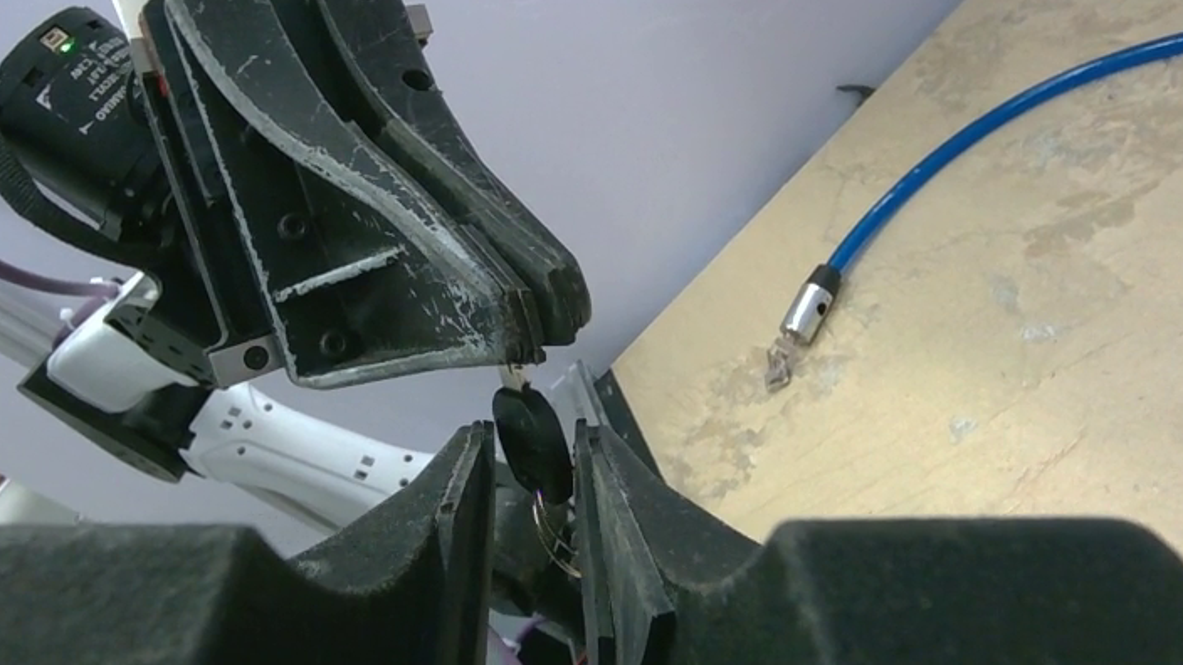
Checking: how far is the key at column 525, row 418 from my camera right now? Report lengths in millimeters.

141 mm

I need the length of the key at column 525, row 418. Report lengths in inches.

1.0 in

